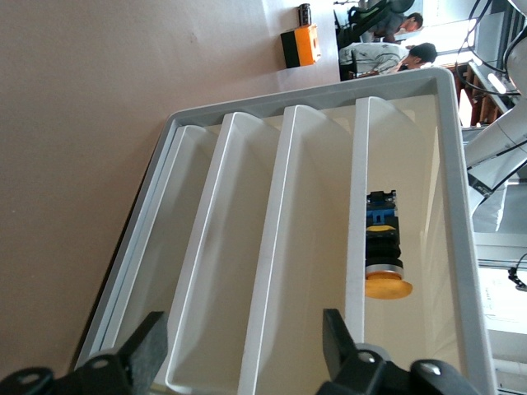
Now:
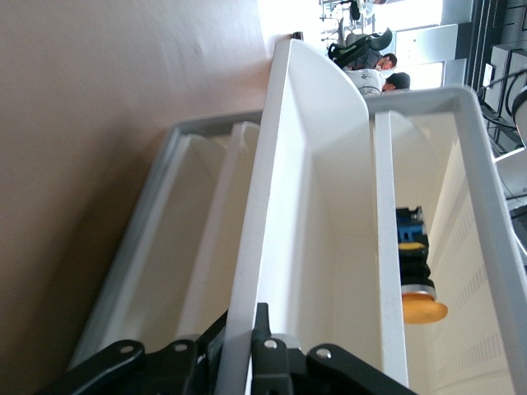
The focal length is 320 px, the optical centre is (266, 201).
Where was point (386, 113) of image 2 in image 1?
[366, 99]
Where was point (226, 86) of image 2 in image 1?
[226, 71]
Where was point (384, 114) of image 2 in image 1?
[364, 100]
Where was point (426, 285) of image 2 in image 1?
[394, 265]
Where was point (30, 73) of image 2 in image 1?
[30, 84]
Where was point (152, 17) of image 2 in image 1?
[143, 13]
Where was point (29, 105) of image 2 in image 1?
[31, 113]
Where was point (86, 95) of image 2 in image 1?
[82, 98]
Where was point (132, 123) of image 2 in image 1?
[129, 119]
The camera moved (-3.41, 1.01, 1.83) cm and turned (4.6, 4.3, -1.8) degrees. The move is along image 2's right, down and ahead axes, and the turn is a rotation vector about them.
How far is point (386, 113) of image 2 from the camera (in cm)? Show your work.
In image 1: (366, 99)
Lens distortion: small
Without the rotation = (366, 99) rotated by (-4.6, -4.3, 1.8) degrees = (341, 131)
Parallax in x = 341 − 386 = -45 px
Pixels from centre = 341 − 266 = 75 px
Depth = (focal length × move right − pixels from centre × move ahead) / parallax = (320 × (-3.41) − 75 × 1.83) / (-45) = (-1091.2 − 137.25) / (-45) = -1228.45 / (-45) = 27.3 cm
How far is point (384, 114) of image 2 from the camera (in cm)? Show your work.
In image 1: (364, 100)
Lens distortion: small
Without the rotation = (364, 100) rotated by (-4.6, -4.3, 1.8) degrees = (339, 132)
Parallax in x = 339 − 384 = -45 px
Pixels from centre = 339 − 266 = 73 px
Depth = (focal length × move right − pixels from centre × move ahead) / parallax = (320 × (-3.41) − 73 × 1.83) / (-45) = (-1091.2 − 133.59) / (-45) = -1224.79 / (-45) = 27.2 cm
